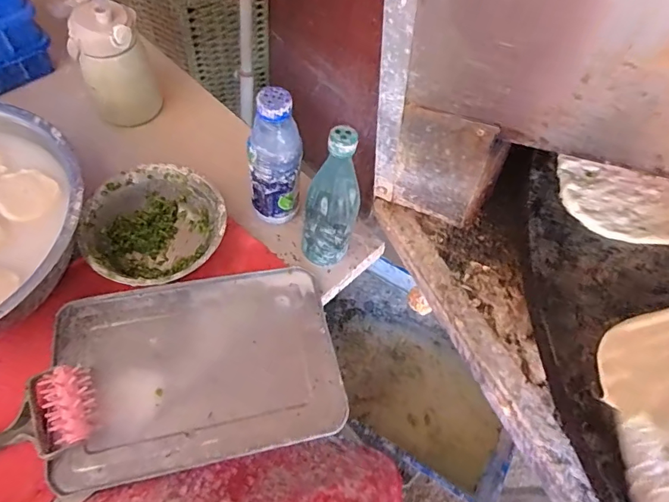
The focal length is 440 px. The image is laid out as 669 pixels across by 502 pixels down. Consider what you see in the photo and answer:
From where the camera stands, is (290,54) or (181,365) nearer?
(181,365)

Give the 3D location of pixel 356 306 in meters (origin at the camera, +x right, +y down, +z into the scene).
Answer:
(0.043, 0.112, 0.904)

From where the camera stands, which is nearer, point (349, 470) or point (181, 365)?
point (181, 365)

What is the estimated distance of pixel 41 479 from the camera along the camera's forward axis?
1.509 feet

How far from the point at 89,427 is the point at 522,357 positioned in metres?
0.492

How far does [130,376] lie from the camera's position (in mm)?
533

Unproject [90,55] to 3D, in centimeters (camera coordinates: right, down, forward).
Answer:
(-36.7, -29.4, 63.3)

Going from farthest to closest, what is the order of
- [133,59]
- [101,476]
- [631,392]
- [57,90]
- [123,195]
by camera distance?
[57,90] → [133,59] → [123,195] → [101,476] → [631,392]

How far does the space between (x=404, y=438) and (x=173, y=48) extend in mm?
1218

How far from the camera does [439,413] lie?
0.823 meters

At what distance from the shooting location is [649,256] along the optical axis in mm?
472

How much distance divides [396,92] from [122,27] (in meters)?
0.440

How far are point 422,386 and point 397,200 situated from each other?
421 millimetres

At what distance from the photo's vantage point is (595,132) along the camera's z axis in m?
0.386

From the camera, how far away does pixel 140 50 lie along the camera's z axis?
675mm

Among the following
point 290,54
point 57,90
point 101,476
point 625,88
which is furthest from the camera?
point 290,54

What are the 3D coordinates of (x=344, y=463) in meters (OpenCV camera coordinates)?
(0.012, 0.302, 0.628)

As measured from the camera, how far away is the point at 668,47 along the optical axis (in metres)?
0.304

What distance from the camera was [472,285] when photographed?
54.1cm

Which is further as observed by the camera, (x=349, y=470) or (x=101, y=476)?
(x=349, y=470)

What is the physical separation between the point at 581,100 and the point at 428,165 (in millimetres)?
169

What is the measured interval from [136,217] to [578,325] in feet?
1.869

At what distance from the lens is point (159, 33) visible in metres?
1.345
